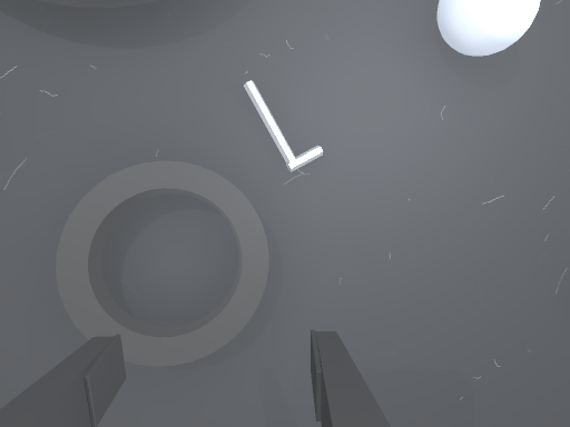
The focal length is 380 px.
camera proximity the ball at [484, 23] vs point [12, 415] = point [12, 415]
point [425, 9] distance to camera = 262 millimeters
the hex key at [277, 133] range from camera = 230 millimeters
